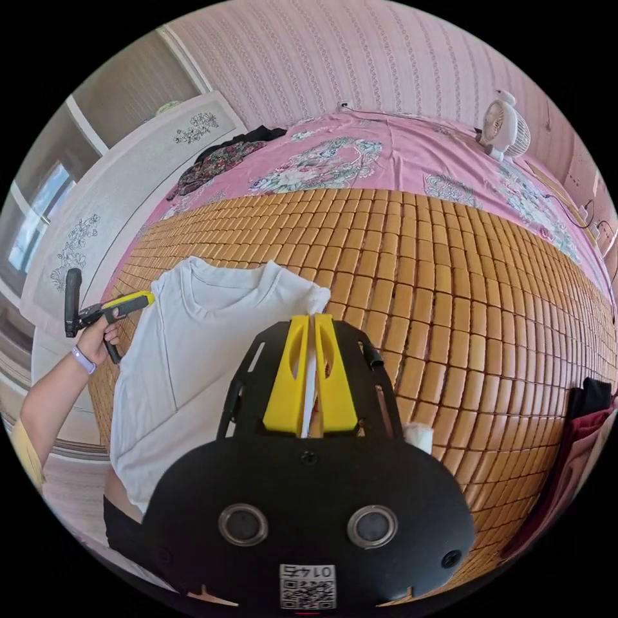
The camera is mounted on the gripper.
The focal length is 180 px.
- point (322, 212) depth from viewpoint: 26.6 cm
- point (459, 405) depth from viewpoint: 12.2 cm
- point (366, 312) depth from viewpoint: 18.3 cm
- point (167, 192) depth from viewpoint: 69.6 cm
- point (194, 434) depth from viewpoint: 17.4 cm
